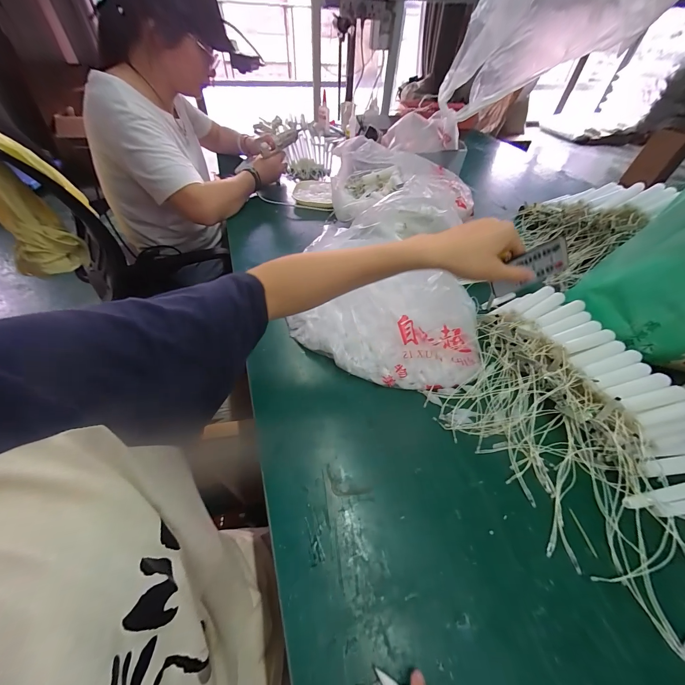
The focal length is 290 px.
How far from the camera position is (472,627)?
253 millimetres

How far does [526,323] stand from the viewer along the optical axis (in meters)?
0.445

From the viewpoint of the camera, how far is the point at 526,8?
32.6cm

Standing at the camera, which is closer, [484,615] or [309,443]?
[484,615]

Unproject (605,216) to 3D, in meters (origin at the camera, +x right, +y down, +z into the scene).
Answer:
(0.539, -0.257, 0.588)

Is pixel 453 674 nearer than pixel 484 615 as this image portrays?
Yes

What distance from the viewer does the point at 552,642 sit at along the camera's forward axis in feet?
0.812

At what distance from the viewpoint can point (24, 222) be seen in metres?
0.666

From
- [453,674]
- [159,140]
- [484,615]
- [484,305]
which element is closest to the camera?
[453,674]

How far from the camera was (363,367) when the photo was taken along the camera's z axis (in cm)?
41.4

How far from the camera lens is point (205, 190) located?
663mm

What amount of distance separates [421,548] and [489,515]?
8.6 cm

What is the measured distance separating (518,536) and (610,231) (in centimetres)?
61.4

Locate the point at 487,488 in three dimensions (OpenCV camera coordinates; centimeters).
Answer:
(16.7, 16.8, 33.1)

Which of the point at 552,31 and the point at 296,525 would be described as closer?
the point at 296,525

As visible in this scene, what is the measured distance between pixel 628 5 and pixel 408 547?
0.521m

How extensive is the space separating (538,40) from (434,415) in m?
0.477

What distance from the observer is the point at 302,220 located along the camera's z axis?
76.2 centimetres

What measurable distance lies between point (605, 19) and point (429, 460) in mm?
519

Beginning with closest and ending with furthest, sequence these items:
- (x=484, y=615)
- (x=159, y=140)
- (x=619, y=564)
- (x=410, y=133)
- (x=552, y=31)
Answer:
(x=484, y=615) < (x=619, y=564) < (x=552, y=31) < (x=159, y=140) < (x=410, y=133)

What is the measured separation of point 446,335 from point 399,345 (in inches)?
2.68

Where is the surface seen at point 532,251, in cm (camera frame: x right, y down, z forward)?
(21.3, -10.2, 32.2)

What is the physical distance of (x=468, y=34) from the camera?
35.9 cm
